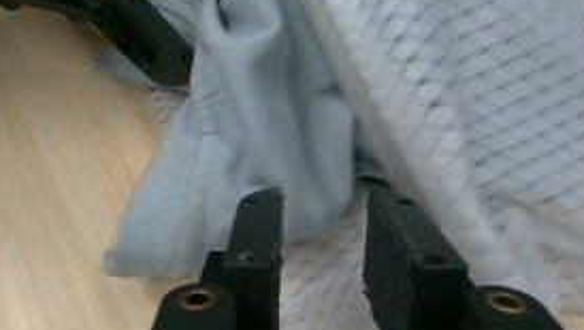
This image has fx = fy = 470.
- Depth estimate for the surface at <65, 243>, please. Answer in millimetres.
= 172
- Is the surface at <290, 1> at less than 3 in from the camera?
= No
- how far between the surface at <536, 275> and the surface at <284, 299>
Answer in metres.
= 0.086
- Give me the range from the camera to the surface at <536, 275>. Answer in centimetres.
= 15.6
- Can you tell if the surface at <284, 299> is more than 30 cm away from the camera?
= No
